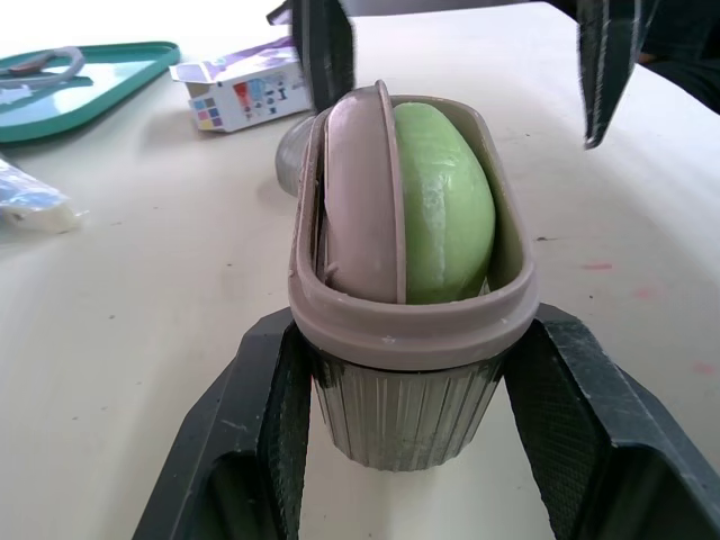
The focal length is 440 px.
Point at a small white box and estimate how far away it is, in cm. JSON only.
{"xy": [243, 89], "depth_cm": 29.6}
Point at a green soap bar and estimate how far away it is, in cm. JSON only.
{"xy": [446, 190], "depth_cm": 7.0}
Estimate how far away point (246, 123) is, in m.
0.311
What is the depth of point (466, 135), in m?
0.089
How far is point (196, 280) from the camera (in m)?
0.191
